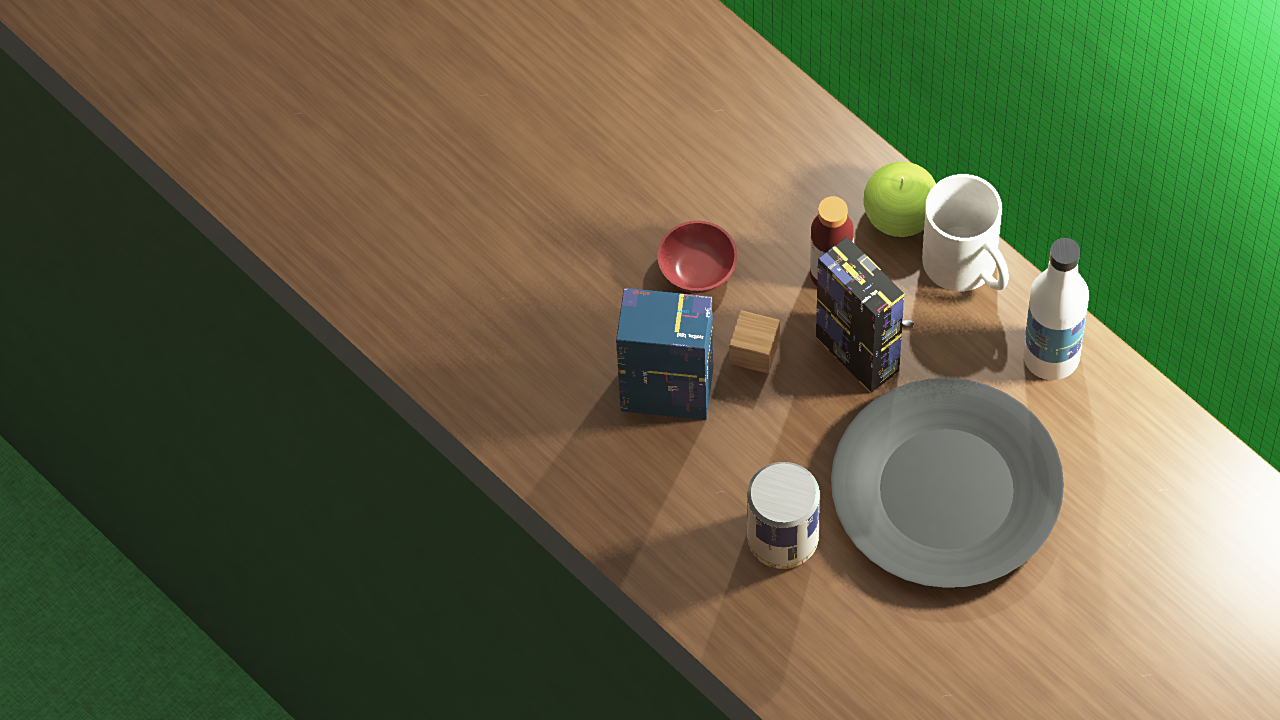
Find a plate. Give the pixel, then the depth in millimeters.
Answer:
(947,482), 4555 millimeters

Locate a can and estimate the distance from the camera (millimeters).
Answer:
(783, 515), 4426 millimeters

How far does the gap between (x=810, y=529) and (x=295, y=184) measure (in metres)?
0.72

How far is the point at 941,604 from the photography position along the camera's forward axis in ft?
14.75

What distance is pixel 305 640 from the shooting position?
4.98 meters

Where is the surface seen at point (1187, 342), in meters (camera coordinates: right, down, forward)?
(0.663, -0.021, 5.294)

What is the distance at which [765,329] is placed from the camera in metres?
4.60

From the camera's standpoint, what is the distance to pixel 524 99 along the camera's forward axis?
15.690 feet

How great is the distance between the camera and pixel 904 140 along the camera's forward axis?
5528mm

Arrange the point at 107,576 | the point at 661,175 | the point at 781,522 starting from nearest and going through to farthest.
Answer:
the point at 781,522
the point at 661,175
the point at 107,576

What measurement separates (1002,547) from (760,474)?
271mm

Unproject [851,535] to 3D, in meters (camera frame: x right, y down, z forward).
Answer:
(0.218, 0.181, 4.510)

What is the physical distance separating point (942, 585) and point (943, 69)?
100.3cm

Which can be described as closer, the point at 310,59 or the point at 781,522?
the point at 781,522

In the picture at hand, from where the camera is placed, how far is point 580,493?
14.973 ft

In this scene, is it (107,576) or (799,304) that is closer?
(799,304)

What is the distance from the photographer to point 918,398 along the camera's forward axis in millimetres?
4587

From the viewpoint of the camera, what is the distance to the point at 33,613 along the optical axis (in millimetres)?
5391

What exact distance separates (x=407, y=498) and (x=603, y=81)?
0.73 metres
